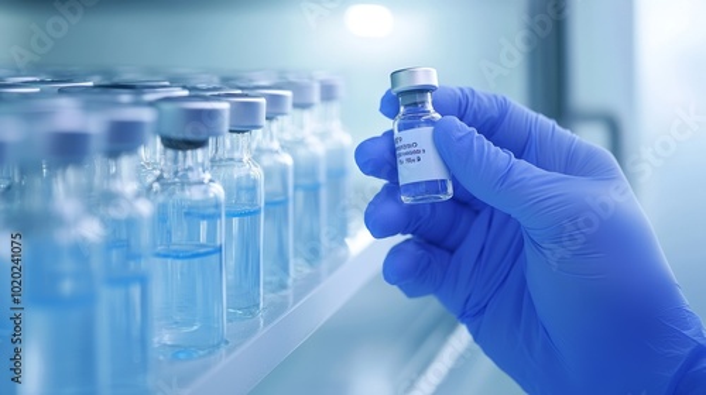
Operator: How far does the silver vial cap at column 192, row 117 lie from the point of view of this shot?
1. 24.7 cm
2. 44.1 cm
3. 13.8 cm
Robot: 1
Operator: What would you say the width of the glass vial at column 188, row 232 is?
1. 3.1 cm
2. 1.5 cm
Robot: 2
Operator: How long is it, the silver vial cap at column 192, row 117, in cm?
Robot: 1.5 cm.
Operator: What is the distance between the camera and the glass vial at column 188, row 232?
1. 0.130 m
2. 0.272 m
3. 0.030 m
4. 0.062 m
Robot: 2
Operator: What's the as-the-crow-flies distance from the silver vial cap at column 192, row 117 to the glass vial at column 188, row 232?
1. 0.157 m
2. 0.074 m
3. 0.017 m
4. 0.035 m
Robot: 4
